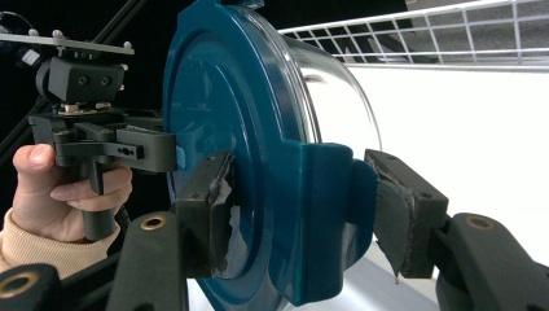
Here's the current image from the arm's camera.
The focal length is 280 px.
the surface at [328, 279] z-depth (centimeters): 7.9
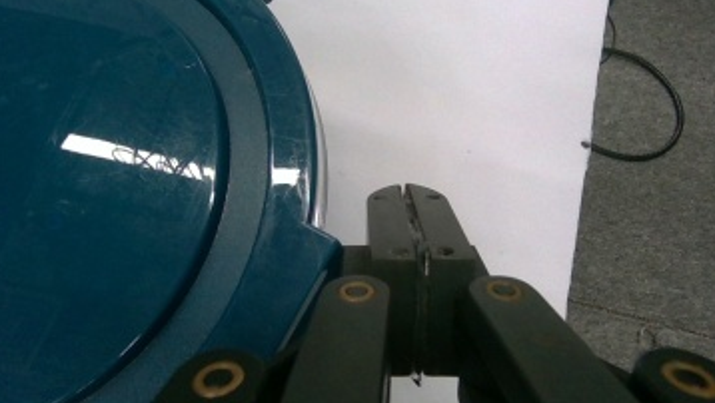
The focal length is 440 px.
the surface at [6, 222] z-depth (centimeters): 8.8
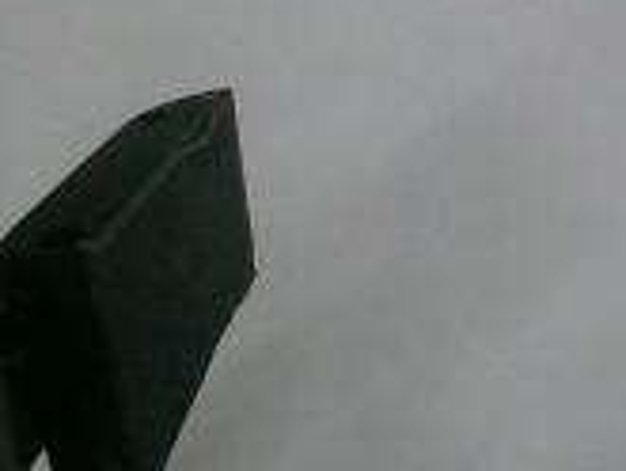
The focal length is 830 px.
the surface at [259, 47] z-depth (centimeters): 17.4
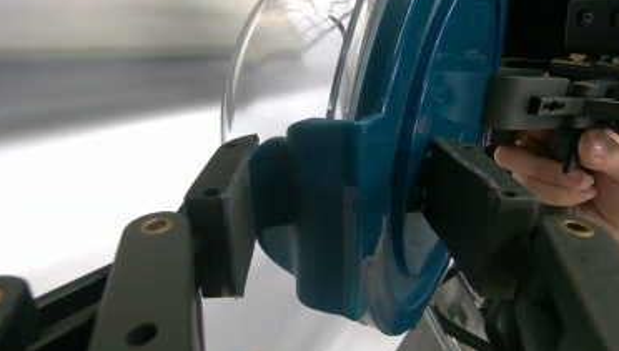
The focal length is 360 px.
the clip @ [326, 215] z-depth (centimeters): 9.4
